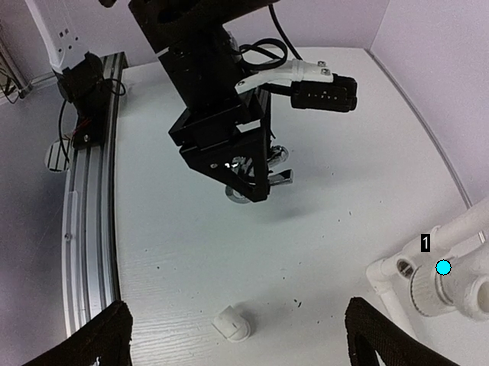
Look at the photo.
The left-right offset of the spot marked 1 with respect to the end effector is 4.8in to the right.
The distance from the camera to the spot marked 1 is 4.7in.
